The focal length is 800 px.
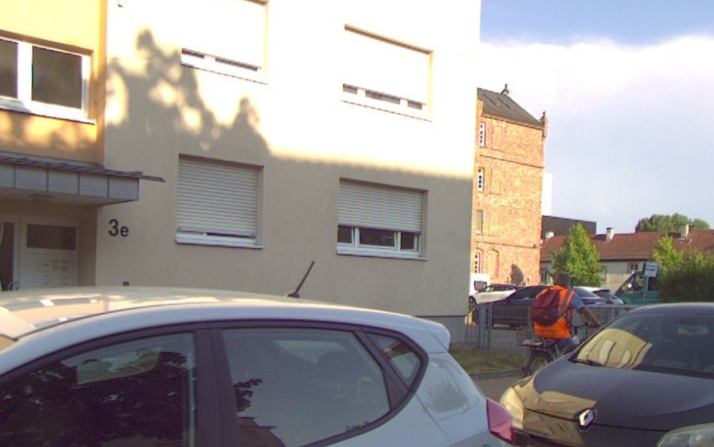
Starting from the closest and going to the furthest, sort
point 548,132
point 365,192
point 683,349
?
1. point 683,349
2. point 365,192
3. point 548,132

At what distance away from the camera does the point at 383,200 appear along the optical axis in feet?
52.8

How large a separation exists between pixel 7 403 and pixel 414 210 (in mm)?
13951

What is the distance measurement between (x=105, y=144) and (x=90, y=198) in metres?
0.88

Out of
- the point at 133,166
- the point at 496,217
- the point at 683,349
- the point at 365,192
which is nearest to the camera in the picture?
the point at 683,349

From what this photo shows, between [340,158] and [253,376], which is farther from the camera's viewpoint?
[340,158]

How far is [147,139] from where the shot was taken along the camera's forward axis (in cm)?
1234

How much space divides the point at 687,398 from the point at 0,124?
9.62 m

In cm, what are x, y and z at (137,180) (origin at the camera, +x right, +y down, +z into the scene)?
(-315, -60, 1128)

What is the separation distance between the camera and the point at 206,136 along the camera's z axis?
13138 mm

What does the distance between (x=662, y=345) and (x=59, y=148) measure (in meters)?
8.63

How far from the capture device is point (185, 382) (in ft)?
12.1

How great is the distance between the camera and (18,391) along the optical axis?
10.0 ft

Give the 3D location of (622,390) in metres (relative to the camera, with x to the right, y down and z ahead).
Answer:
(1.68, 1.03, 5.25)

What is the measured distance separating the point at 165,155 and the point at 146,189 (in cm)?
63

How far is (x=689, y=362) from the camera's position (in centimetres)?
580

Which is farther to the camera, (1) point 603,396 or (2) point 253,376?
(1) point 603,396

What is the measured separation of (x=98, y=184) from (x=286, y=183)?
4.29m

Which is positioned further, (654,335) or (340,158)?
(340,158)

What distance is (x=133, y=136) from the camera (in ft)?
40.0

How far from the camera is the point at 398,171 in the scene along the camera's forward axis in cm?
1617

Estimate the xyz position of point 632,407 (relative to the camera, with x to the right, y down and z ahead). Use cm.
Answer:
(166, 109, 502)

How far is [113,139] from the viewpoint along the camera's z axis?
12.0 meters
